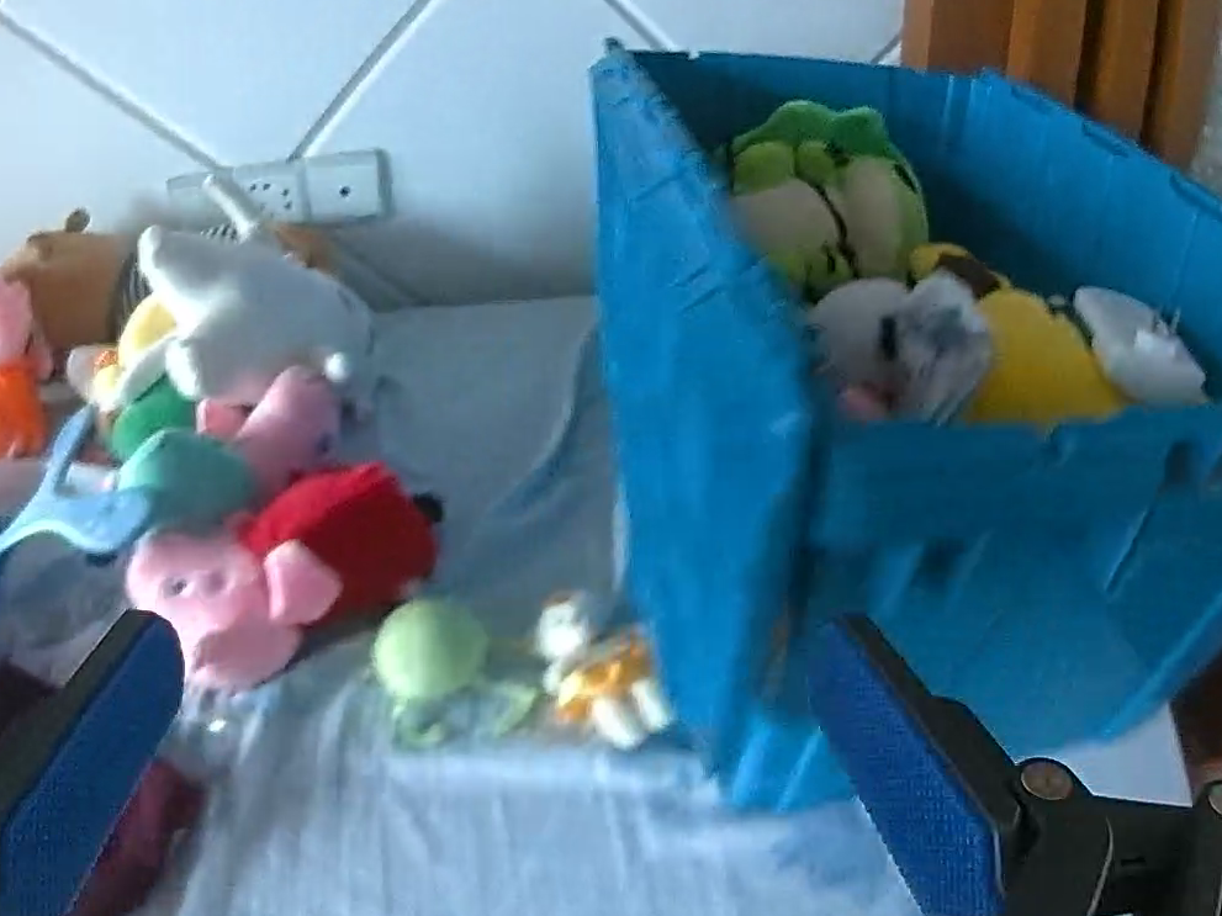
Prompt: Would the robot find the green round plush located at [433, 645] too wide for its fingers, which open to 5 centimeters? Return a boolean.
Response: True

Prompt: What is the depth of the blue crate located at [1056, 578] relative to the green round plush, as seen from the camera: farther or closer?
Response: Closer

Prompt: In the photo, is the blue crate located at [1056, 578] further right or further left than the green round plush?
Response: Right

